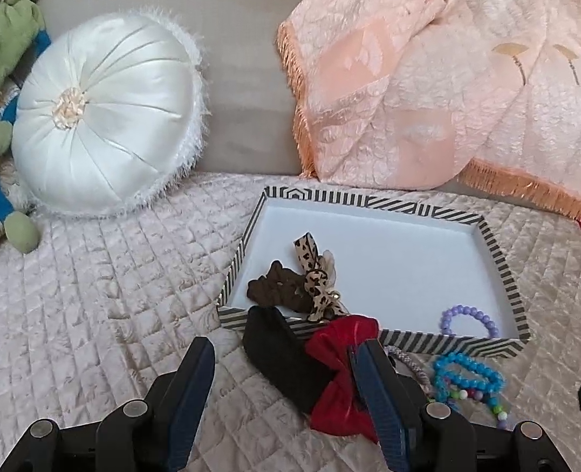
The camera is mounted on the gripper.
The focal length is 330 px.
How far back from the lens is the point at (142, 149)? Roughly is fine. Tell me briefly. Maybe 448 mm.
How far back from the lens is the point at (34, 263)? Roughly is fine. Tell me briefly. Maybe 400 mm.
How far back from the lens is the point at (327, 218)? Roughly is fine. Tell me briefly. Maybe 473 mm.
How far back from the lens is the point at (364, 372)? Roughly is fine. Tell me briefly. Maybe 102 mm.
